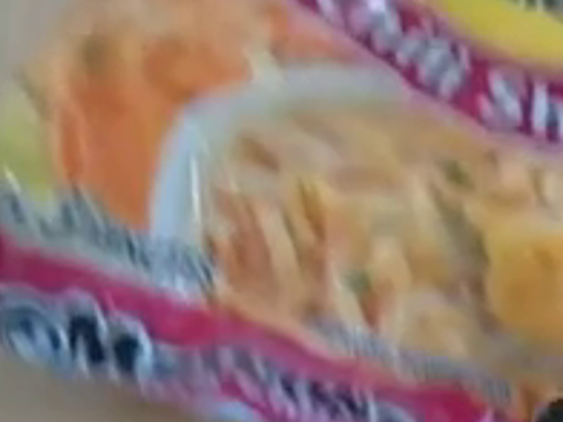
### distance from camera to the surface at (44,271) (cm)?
~11.3 cm

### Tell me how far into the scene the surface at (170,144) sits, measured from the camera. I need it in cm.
~12.0 cm

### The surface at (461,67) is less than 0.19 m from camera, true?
Yes

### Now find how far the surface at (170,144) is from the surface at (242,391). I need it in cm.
~3.1 cm

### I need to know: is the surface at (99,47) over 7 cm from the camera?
Yes

